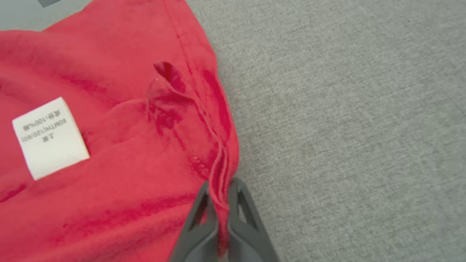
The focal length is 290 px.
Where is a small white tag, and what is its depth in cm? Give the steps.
Position in the image: (46, 130)
Edges: (36, 108), (61, 168)
Size in the image = √((61 − 36)² + (168 − 108)²) = 65 px
Physical size ≈ 3.1 cm
Depth = focal length × physical size / size in the image = 290 × 3.1 / 65 = 13.8 cm
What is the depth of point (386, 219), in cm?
10.1
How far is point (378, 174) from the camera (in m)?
0.11
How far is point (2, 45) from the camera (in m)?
0.21
